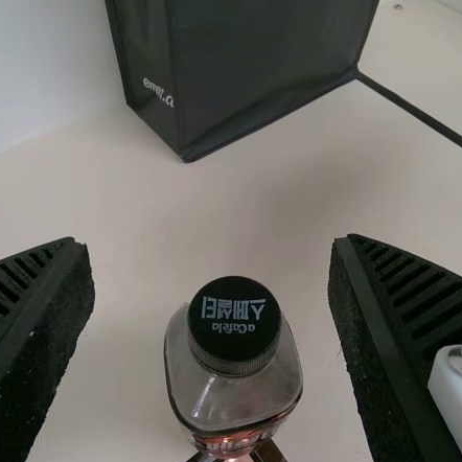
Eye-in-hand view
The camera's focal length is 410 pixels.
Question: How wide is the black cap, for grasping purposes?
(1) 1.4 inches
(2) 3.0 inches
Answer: (1)

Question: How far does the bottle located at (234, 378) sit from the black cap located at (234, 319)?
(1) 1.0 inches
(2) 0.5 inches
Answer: (1)

